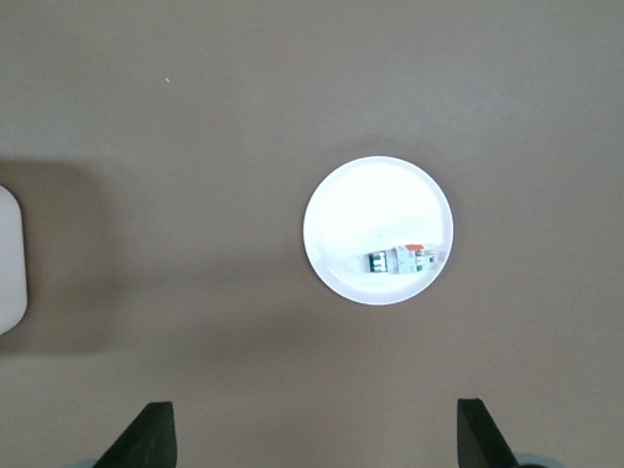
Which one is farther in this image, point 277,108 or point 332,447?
point 332,447

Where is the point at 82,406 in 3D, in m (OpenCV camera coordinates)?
(-0.309, 0.233, 0.667)

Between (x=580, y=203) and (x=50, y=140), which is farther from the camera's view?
(x=50, y=140)

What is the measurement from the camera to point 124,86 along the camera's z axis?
0.61 meters

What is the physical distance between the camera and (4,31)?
614 mm

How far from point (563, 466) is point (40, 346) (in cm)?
72.3

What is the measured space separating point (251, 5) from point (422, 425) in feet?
1.90

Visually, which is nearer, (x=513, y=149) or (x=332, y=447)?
(x=513, y=149)

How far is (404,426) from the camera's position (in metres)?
0.63

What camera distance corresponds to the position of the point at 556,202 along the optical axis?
0.58 meters

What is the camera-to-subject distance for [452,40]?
1.862 ft

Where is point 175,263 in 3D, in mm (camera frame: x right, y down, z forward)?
(-175, 37, 632)

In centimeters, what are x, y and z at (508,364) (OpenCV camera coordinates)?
(25.8, 17.2, 61.0)

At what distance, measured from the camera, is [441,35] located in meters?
0.57

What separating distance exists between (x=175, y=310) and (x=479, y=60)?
1.633 feet

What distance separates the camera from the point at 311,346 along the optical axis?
630 mm

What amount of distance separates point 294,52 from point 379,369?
16.40 inches

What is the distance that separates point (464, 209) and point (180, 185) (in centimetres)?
36.0

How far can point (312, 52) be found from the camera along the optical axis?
58.4cm

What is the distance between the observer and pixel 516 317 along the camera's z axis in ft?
1.97

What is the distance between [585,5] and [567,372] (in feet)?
1.51
